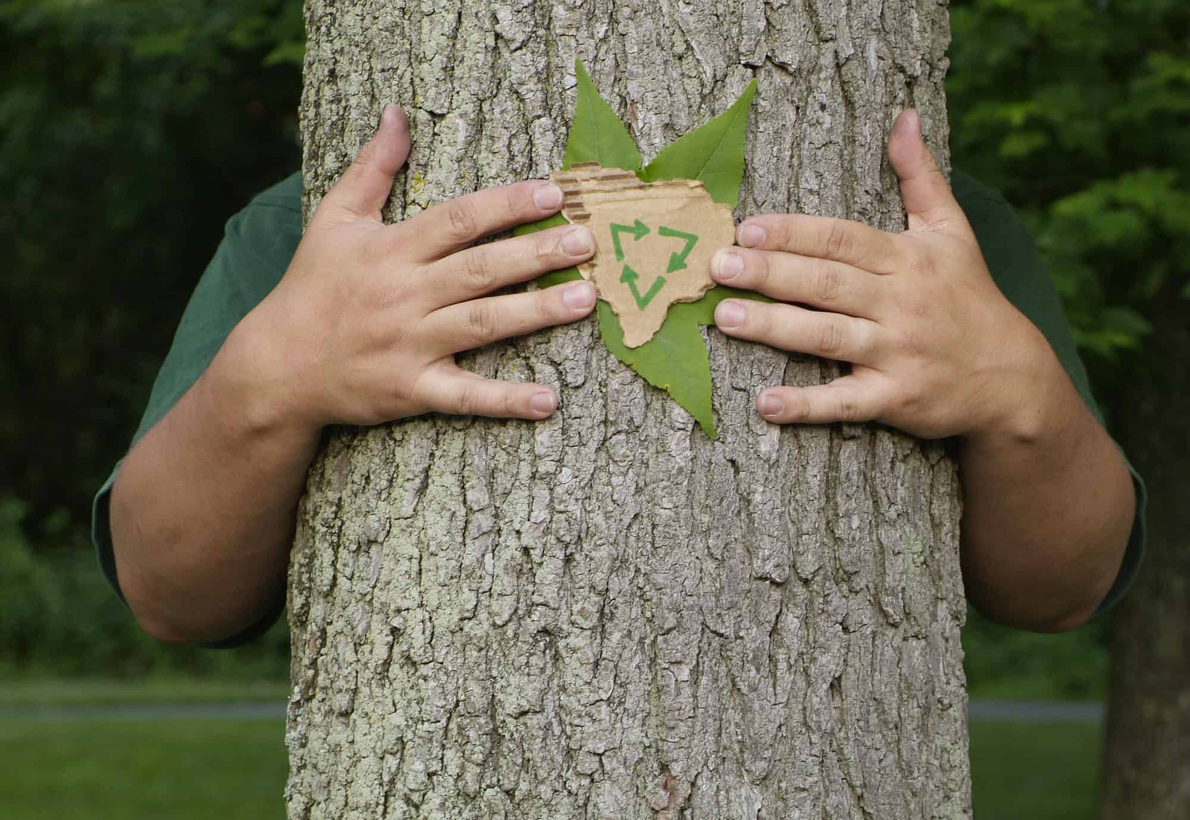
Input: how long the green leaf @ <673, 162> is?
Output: 20.5 centimetres.
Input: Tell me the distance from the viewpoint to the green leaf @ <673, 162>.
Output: 94.0 centimetres.
